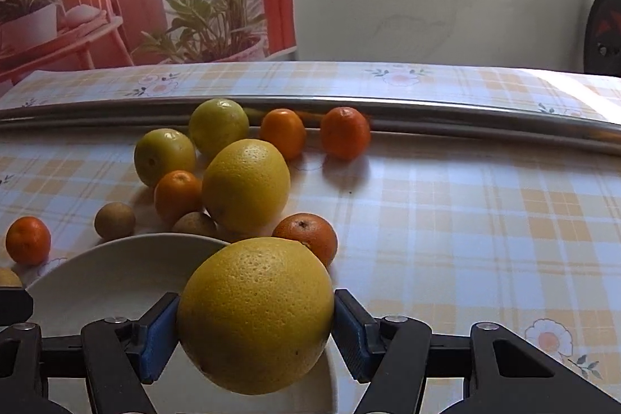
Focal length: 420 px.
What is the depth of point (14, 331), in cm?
8.2
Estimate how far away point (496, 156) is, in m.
0.294
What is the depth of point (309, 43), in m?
1.392
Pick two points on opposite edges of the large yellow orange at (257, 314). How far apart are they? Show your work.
True size ≈ 4.7 cm
Endpoints: (201, 371), (316, 256)
Size in pixels = sqrt((316 - 201)^2 + (371 - 256)^2) = 163 px
